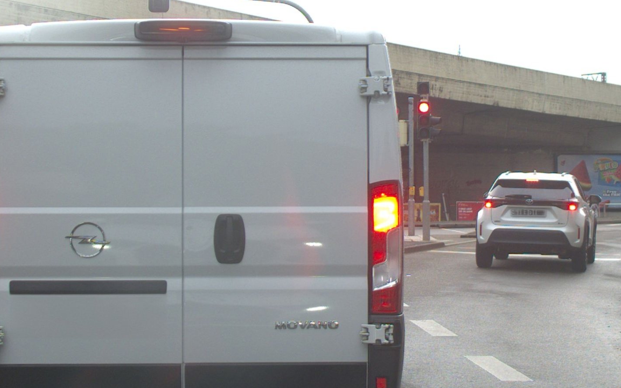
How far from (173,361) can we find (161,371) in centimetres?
7

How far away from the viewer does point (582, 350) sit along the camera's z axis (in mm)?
13394

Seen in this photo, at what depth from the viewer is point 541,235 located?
23613 millimetres

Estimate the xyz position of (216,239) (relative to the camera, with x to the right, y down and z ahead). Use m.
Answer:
(-0.42, 0.20, 6.68)

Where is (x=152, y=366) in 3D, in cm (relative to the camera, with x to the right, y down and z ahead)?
(-71, 77, 673)

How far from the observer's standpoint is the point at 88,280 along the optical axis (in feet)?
22.0

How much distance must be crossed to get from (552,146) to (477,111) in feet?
33.4

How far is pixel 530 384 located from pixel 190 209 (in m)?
5.14

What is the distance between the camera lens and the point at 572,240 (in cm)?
2345

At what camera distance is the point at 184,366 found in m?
6.74

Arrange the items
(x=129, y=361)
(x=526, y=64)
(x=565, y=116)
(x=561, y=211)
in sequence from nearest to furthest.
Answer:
(x=129, y=361)
(x=561, y=211)
(x=526, y=64)
(x=565, y=116)

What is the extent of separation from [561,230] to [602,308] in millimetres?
6164

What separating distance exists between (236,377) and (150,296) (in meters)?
0.53

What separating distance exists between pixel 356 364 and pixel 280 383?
350mm

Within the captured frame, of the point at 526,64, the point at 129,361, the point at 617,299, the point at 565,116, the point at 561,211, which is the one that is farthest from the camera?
the point at 565,116

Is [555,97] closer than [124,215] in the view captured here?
No

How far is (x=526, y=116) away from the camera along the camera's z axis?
217 ft

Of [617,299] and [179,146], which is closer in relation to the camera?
[179,146]

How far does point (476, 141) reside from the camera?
72.2 meters

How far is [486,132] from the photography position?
64.1 m

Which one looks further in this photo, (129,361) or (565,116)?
(565,116)

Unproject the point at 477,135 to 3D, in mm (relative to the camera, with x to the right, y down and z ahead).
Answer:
(7480, -2580, 67620)

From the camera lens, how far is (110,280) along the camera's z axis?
6709mm
